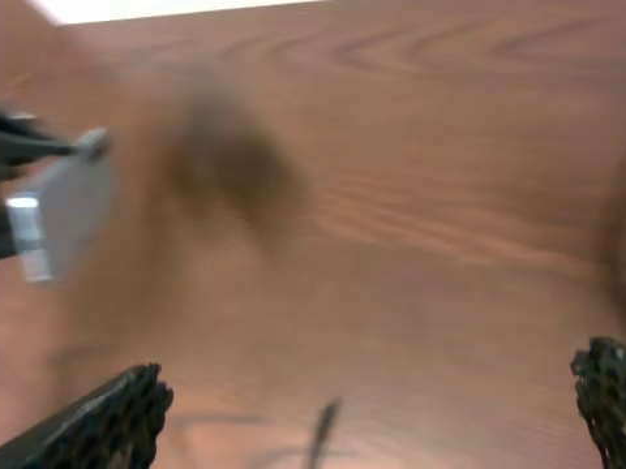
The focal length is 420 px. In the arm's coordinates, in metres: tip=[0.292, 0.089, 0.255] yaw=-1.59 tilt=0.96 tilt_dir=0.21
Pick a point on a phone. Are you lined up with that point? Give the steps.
Phone: at (60, 203)
Where the gripper would land if it went straight down: (466, 439)
Offset right in the picture: about -0.238 m
Offset up in the picture: about 0.137 m
Picture right, in the arm's axes = (cos(yaw), sin(yaw)) = (cos(-1.59), sin(-1.59)) = (-0.019, -1.000)
Picture up, in the arm's axes = (-sin(yaw), cos(yaw)) = (1.000, -0.019)
Move = offset right * picture right + offset up * picture up = -0.238 * (-0.019, -1.000) + 0.137 * (1.000, -0.019) = (0.142, 0.235) m
New position = tip + move = (0.292, 0.089) + (0.142, 0.235) = (0.434, 0.324) m
Distance to move = sqrt(0.142^2 + 0.235^2) = 0.275 m
Lined up (within 0.02 m)? 0.275 >= 0.02, so no
